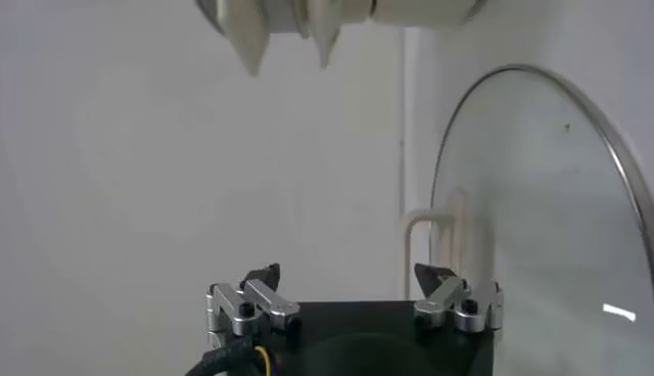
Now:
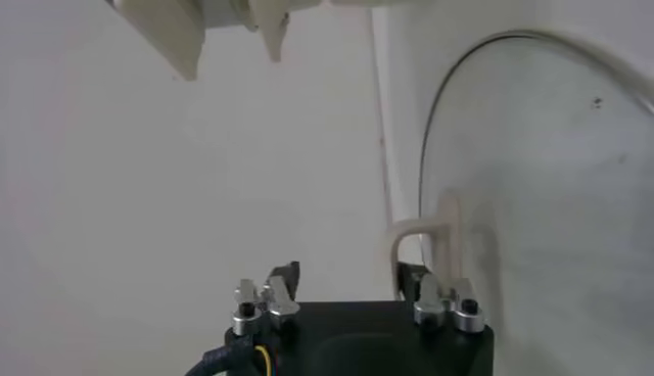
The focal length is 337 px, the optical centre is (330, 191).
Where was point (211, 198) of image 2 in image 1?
[243, 183]
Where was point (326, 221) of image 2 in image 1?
[344, 213]
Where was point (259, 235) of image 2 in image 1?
[282, 220]
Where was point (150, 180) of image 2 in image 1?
[191, 162]
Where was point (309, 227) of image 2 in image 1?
[328, 217]
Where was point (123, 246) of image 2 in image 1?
[161, 219]
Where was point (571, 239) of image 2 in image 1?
[544, 226]
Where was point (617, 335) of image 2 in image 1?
[568, 294]
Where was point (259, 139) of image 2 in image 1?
[290, 134]
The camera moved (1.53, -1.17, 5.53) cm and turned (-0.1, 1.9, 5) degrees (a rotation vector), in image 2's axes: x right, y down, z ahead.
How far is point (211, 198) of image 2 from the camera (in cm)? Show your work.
Same point in image 1: (243, 183)
Lens distortion: small
Without the rotation = (243, 183) rotated by (0.1, -1.9, -5) degrees = (231, 191)
Shift in x = 231 − 211 = 20 px
Pixels from centre = 231 − 330 = -99 px
Depth = (focal length × move right − pixels from centre × move ahead) ÷ shift = (337 × 1.53 − (-99) × 5.53) ÷ 20 = (515.61 − (-547.47)) ÷ 20 = 1063.08 ÷ 20 = 53.2 cm
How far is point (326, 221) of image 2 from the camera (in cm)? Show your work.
Same point in image 1: (344, 213)
Lens distortion: small
Without the rotation = (344, 213) rotated by (0.1, -1.9, -5) degrees = (335, 212)
Shift in x = 335 − 326 = 9 px, too small to triangulate
Depth ≈ 54.8 cm
